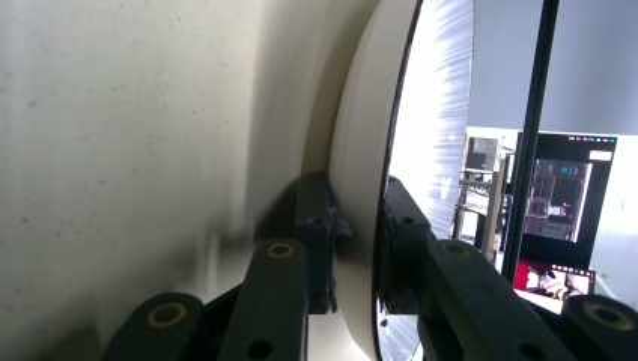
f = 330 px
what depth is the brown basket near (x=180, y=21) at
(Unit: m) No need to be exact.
No brown basket in view, so I can't say.
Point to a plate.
(x=361, y=187)
